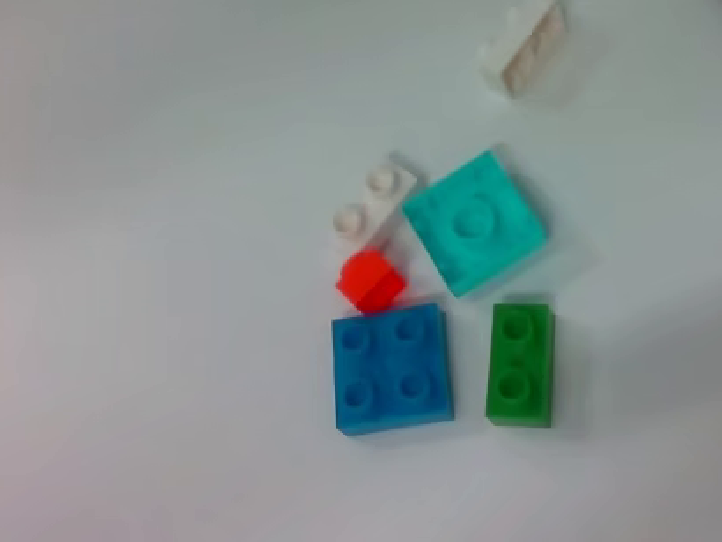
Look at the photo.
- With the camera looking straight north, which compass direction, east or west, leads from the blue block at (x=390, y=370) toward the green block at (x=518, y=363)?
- East.
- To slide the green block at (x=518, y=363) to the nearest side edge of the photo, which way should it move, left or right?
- Right.
